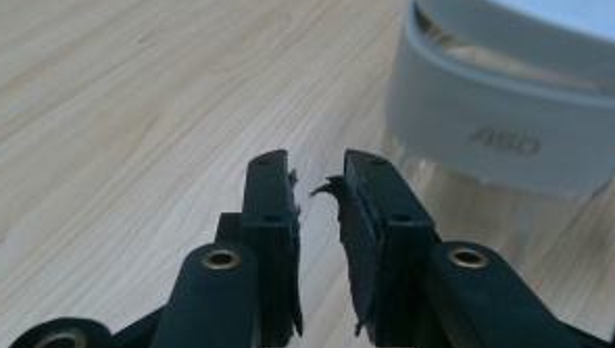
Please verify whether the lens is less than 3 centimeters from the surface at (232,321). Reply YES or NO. NO
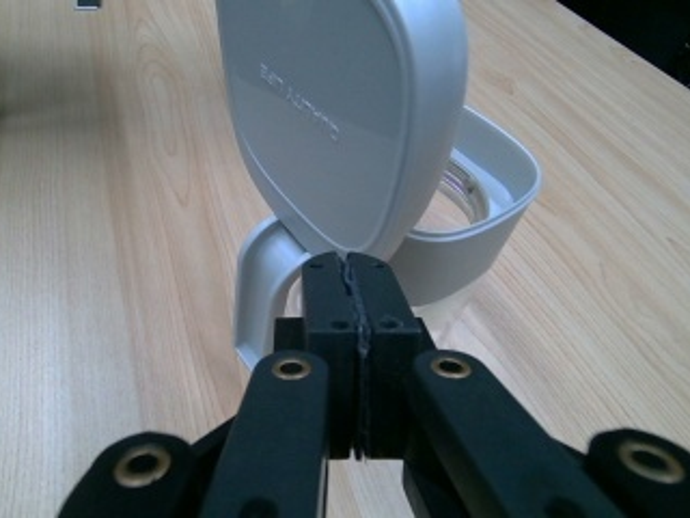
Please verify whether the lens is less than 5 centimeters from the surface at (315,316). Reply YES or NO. NO
